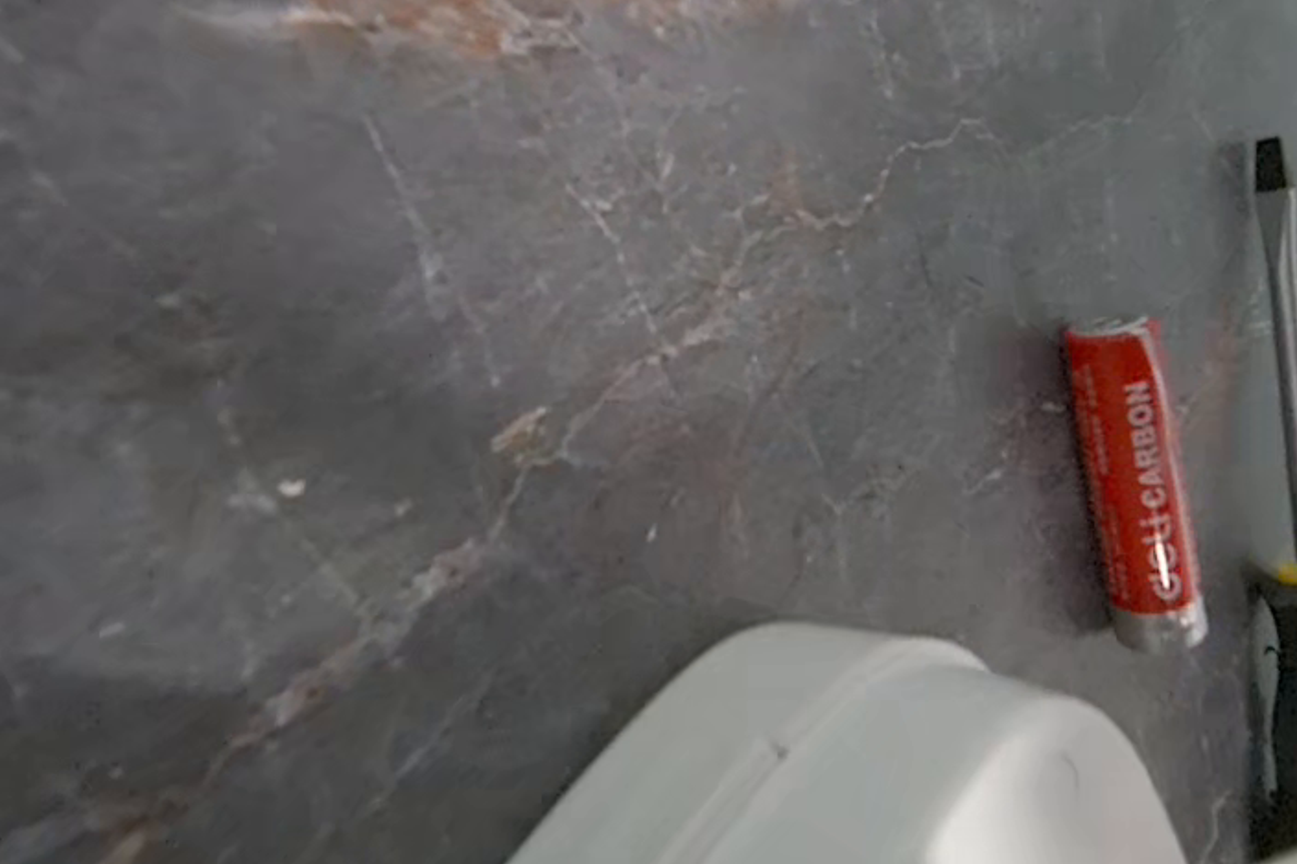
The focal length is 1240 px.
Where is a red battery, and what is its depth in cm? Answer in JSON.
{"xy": [1128, 435], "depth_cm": 18.2}
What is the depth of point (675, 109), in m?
0.135
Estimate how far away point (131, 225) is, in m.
0.097
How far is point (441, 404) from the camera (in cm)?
11.5
